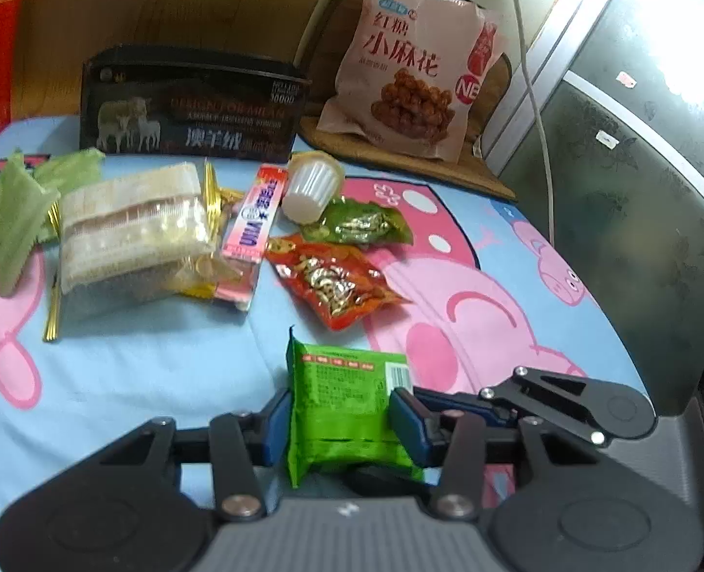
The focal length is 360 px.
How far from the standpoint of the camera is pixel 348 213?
26.8cm

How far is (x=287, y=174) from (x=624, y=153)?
0.499m

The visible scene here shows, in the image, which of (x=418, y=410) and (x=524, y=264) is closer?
(x=418, y=410)

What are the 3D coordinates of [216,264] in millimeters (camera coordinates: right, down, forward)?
(-68, -12, 173)

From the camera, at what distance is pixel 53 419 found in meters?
0.106

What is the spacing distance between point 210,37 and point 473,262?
379mm

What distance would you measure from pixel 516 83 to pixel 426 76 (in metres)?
0.273

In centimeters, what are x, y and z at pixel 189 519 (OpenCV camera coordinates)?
(-2.8, 4.0, 4.8)

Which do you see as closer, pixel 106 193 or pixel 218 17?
pixel 106 193

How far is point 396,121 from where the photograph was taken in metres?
0.408

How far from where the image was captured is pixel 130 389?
132mm

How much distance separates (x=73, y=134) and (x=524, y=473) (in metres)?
0.402

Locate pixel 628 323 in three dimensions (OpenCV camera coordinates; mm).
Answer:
(421, 49, 430)

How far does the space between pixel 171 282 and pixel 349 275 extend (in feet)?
0.338

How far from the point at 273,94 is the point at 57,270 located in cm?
21.5

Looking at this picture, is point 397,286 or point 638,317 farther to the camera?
point 638,317

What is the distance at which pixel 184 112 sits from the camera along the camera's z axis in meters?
0.250

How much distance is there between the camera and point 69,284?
4.84 inches

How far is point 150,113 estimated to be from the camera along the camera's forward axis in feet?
0.778

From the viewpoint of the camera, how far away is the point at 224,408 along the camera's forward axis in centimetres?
14.6

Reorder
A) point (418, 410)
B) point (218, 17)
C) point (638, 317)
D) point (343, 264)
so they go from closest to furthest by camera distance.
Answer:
point (418, 410), point (343, 264), point (218, 17), point (638, 317)

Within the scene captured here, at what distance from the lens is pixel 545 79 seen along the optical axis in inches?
19.16

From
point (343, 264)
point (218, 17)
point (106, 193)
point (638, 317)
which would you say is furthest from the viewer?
point (638, 317)
